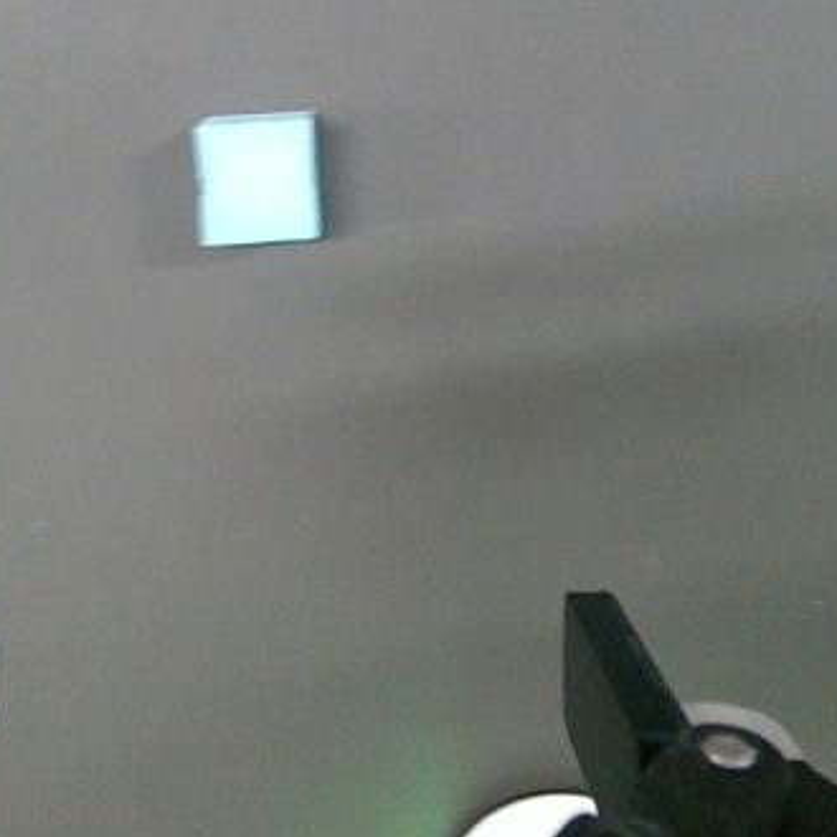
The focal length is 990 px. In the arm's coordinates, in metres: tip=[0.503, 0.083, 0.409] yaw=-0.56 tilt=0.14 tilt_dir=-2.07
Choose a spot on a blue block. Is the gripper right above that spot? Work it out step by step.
Blue block: pixel (252, 161)
Spot straight below the gripper: (317, 233)
Error right in the picture: about -0.031 m
Error up in the picture: about 0.048 m
Picture right, in the arm's axes = (cos(yaw), sin(yaw)) = (cos(-0.56), sin(-0.56)) = (0.847, -0.531)
Picture up, in the arm's axes = (-sin(yaw), cos(yaw)) = (0.531, 0.847)
Move = error right * picture right + error up * picture up = -0.031 * (0.847, -0.531) + 0.048 * (0.531, 0.847) = (-0.001, 0.057) m
Target = tip + move = (0.503, 0.083) + (-0.001, 0.057) = (0.502, 0.140) m
Distance to move = sqrt((-0.001)^2 + 0.057^2) = 0.057 m
Lined up (within 0.02 m)? 0.057 >= 0.02, so no
